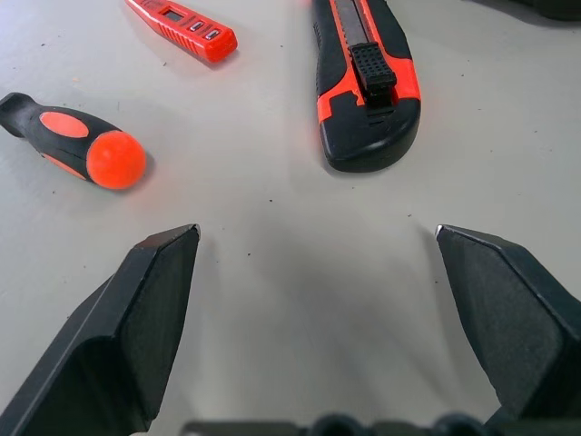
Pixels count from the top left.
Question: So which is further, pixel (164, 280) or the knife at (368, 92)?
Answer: knife at (368, 92)

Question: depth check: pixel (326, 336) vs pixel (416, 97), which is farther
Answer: pixel (416, 97)

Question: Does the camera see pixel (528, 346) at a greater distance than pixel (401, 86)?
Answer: No.

